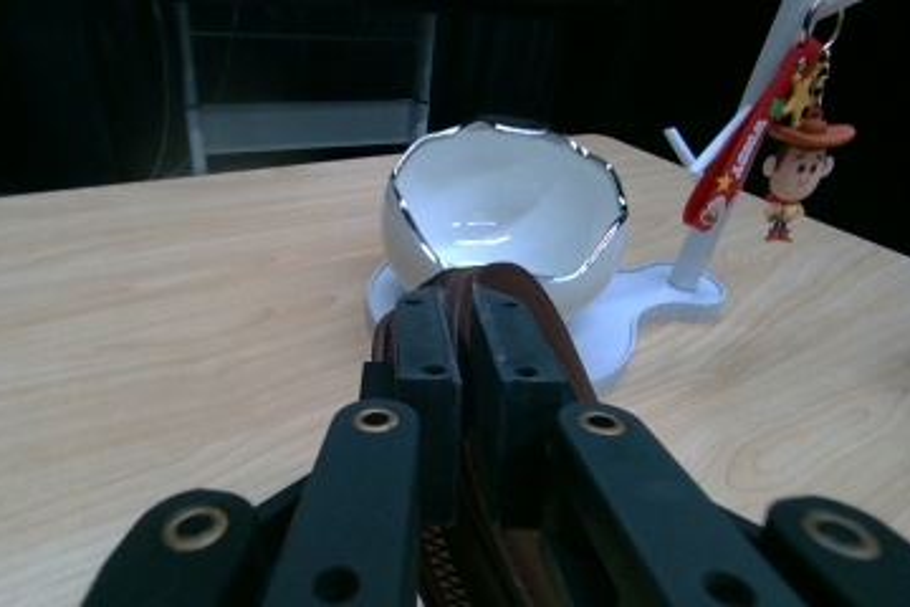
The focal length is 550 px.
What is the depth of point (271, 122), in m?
1.735
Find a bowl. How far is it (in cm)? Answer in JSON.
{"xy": [501, 196], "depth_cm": 35.4}
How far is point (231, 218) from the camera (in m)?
0.448
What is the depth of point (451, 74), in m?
1.845
